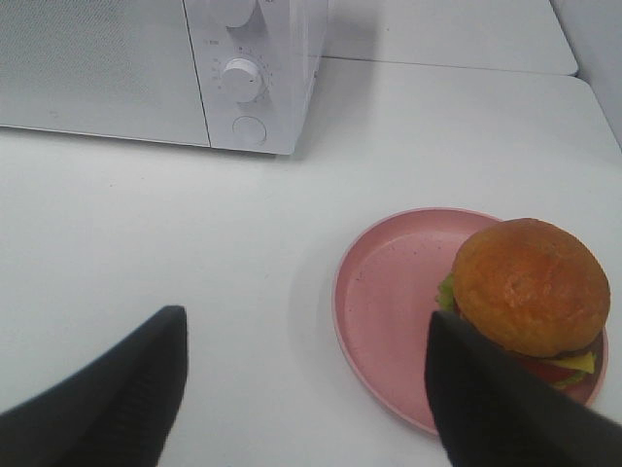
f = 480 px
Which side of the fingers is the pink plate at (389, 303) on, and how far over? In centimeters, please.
6.5 centimeters right
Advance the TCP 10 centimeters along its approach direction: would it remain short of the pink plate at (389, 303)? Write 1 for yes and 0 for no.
1
